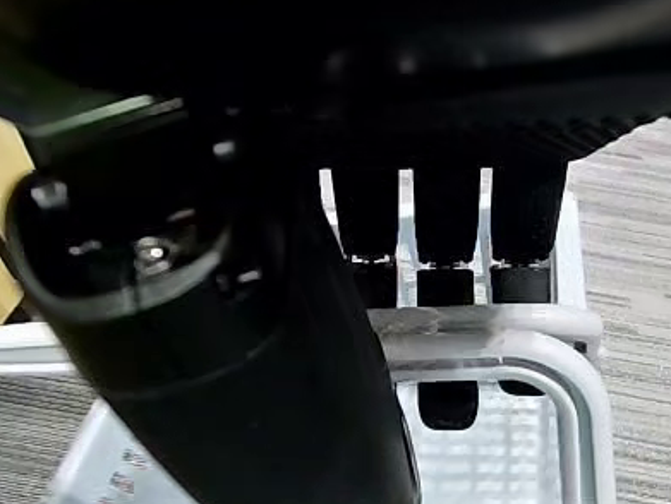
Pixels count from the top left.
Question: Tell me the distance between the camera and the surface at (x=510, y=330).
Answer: 98 millimeters

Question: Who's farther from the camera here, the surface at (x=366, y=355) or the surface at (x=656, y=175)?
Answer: The surface at (x=656, y=175)

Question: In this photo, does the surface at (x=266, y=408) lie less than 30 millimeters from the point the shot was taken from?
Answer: No

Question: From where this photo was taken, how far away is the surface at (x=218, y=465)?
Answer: 67 millimeters

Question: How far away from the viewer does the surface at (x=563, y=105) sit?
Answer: 58 millimeters

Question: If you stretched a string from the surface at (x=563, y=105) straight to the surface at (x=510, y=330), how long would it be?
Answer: 52 millimeters

